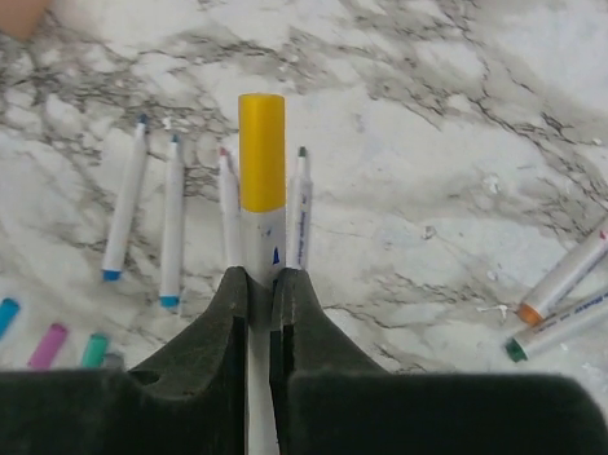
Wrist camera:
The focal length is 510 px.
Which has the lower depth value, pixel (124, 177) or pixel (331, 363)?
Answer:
pixel (331, 363)
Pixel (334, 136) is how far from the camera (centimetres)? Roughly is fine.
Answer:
31
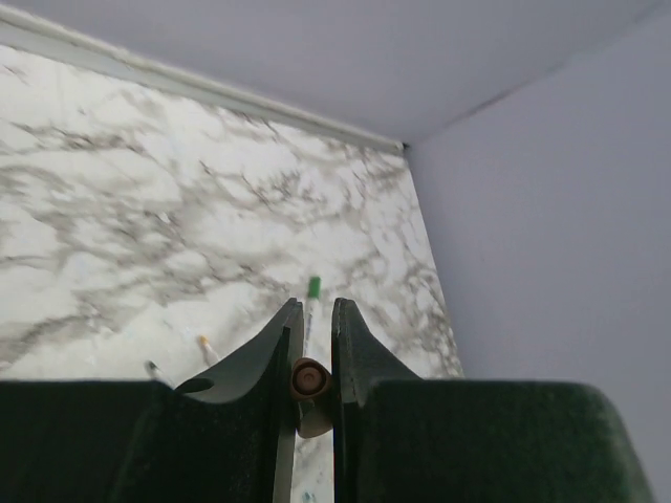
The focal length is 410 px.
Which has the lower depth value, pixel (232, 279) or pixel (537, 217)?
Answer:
pixel (232, 279)
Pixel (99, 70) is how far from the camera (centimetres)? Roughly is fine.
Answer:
39
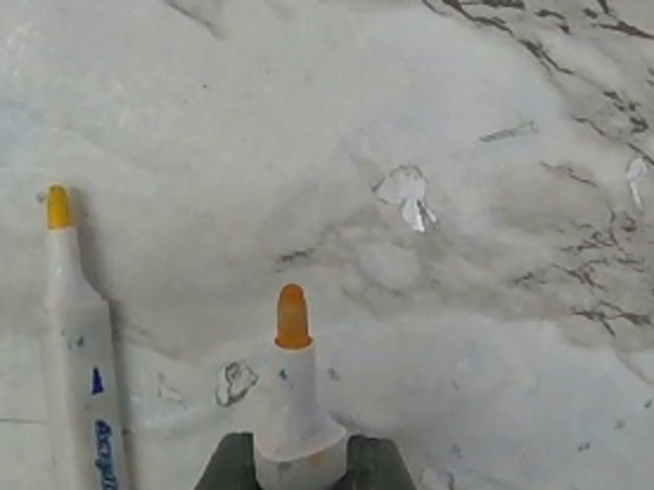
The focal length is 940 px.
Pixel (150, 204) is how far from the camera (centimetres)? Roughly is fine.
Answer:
17
